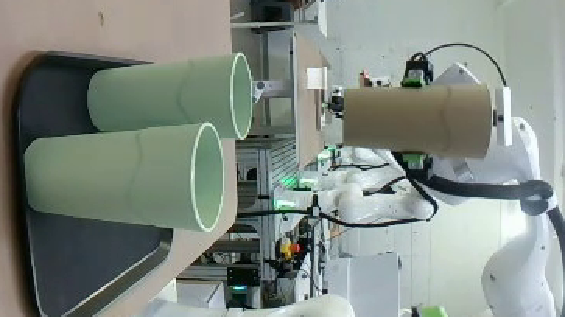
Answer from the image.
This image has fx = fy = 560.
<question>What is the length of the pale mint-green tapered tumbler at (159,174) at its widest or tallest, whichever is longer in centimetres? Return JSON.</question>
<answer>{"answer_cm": 16.9}</answer>
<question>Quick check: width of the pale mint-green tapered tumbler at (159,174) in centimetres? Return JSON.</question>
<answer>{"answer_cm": 7.0}</answer>
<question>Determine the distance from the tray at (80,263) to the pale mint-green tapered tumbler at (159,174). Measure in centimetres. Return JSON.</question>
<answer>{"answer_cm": 19.6}</answer>
